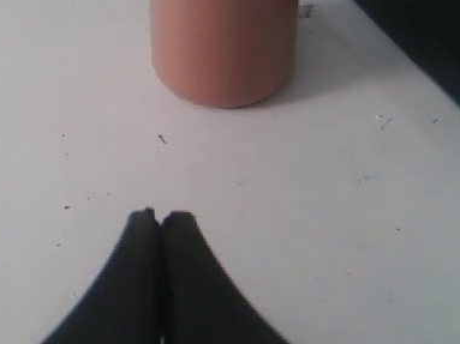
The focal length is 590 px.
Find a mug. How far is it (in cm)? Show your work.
Position in the image: (226, 1)
Endpoints: (149, 3), (298, 3)
Size in the image = 298 - 149 = 149 px
Physical size ~ 7.7 cm
Depth = focal length * physical size / size in the image = 590 * 7.7 / 149 = 30.5 cm
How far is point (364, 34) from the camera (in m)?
0.38
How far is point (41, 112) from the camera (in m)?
0.34
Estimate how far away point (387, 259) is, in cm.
25.3
